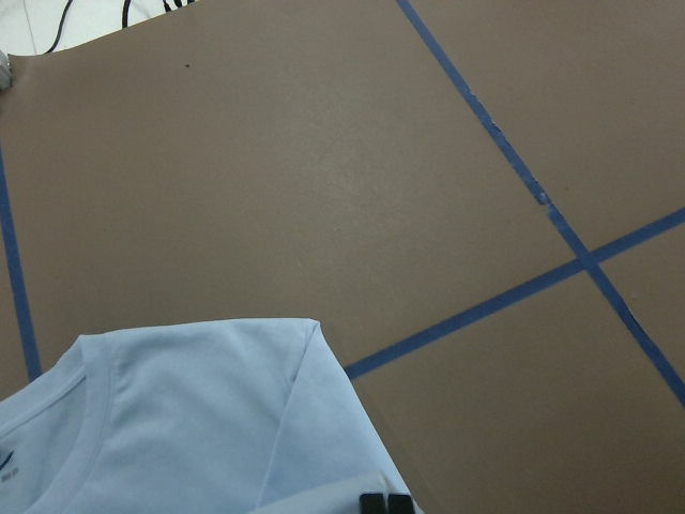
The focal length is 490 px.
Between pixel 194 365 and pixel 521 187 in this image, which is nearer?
pixel 194 365

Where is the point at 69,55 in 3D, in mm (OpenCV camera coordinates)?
(-269, -196, 482)

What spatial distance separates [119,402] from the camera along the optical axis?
34.1 centimetres

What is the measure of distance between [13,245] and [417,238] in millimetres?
324

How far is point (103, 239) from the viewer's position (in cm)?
39.6

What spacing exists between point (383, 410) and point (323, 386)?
0.043 m

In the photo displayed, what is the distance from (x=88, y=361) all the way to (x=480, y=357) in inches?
10.90

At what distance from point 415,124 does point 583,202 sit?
5.84 inches

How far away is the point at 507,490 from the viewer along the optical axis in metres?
0.305

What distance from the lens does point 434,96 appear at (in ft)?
1.420

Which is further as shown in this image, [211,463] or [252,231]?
[252,231]

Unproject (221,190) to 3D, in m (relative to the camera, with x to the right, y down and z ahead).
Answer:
(-0.101, -0.054, 0.408)

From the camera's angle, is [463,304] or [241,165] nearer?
[463,304]

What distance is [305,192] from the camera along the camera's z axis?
402 millimetres

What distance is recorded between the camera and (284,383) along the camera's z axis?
339mm

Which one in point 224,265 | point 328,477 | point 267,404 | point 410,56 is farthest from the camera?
point 410,56

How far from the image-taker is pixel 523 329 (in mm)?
345

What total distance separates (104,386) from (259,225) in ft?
0.525

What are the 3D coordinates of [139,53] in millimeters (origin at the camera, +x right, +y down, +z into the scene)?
(-197, -195, 477)

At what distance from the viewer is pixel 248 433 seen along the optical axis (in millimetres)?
326

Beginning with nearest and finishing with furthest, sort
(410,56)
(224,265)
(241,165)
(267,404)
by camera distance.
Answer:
(267,404) → (224,265) → (241,165) → (410,56)

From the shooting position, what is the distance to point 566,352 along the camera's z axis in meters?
0.336

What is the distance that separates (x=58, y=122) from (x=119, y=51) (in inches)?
3.65
